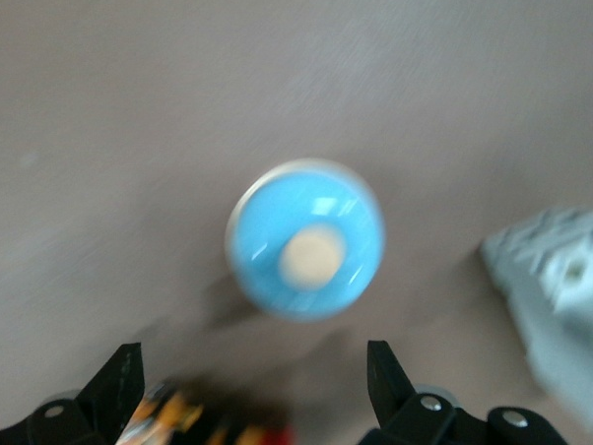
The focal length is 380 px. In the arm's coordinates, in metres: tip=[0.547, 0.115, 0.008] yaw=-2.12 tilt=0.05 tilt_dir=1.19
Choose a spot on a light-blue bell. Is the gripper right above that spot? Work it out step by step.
Light-blue bell: pixel (304, 235)
Where the gripper would land: (258, 334)
Error right in the image: about 0.020 m
Error up in the image: about 0.055 m
Image right, in the arm's axes = (cos(yaw), sin(yaw)) = (cos(-2.12), sin(-2.12)) = (-0.522, -0.853)
Image up, in the arm's axes = (-sin(yaw), cos(yaw)) = (0.853, -0.522)
Move = error right * image right + error up * image up = 0.020 * (-0.522, -0.853) + 0.055 * (0.853, -0.522) = (0.036, -0.046) m
Goal = tip + move = (0.547, 0.115) + (0.036, -0.046) = (0.583, 0.069) m
Length of the move = sqrt(0.036^2 + (-0.046)^2) = 0.058 m
Lined up (within 0.02 m)? 0.058 >= 0.02, so no
